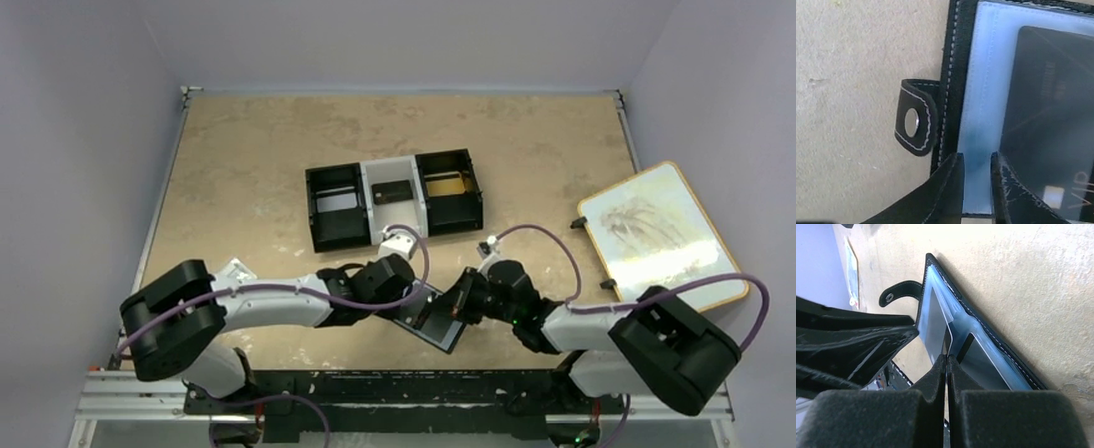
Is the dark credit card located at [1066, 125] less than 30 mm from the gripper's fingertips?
no
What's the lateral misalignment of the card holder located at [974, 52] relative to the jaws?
left 1 mm
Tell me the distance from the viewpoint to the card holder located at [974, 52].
151 mm
